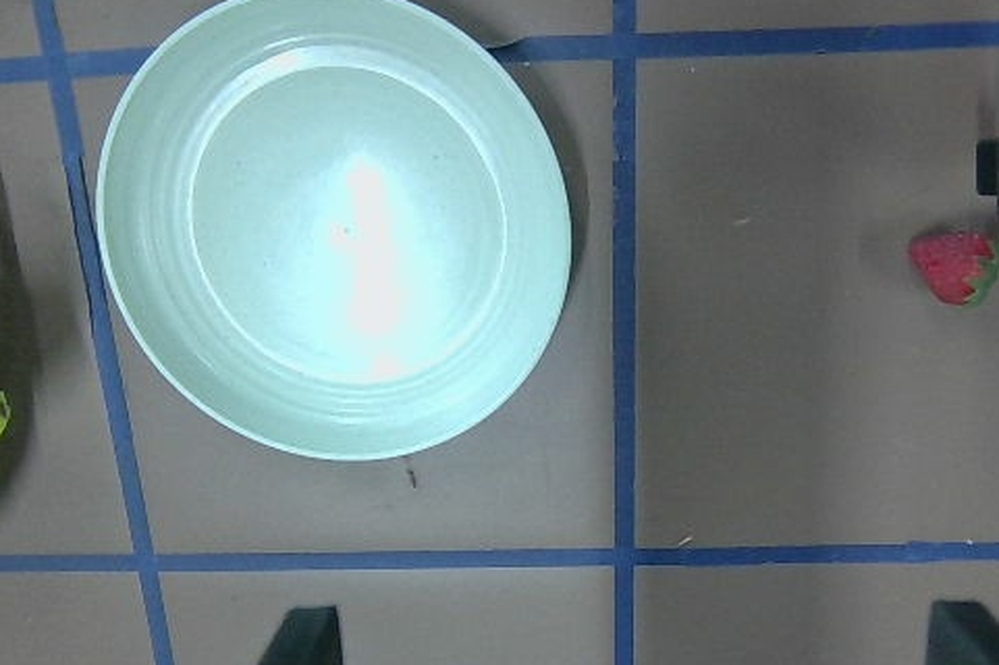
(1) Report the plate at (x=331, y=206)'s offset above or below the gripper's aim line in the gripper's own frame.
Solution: 2.4 inches up
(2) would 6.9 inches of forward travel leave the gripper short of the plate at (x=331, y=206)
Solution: yes
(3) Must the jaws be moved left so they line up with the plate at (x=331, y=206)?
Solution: yes
